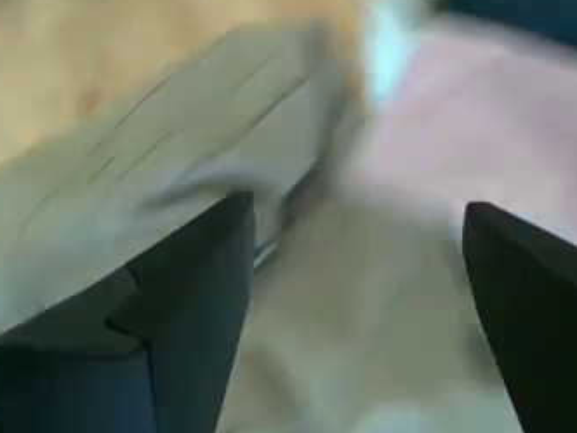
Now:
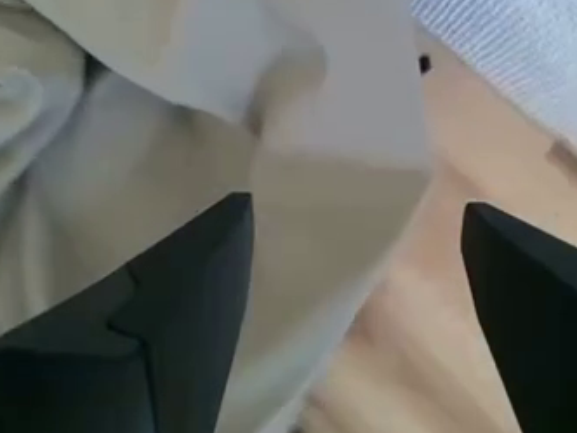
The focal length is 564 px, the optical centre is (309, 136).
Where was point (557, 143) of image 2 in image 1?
out of view
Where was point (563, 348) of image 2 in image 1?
on the gripper
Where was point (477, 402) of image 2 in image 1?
out of view
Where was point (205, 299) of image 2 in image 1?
on the gripper
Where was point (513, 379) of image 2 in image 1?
on the gripper
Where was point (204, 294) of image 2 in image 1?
on the gripper
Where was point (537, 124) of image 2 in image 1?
out of view
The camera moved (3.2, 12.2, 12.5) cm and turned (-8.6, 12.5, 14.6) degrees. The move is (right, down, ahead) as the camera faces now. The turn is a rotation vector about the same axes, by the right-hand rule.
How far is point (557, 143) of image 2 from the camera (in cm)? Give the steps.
In image 1: out of view, so can't triangulate
Estimated depth ~ 28.1 cm
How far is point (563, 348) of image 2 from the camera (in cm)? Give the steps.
In image 1: it moves with the camera, so can't triangulate
Estimated depth ~ 7.4 cm
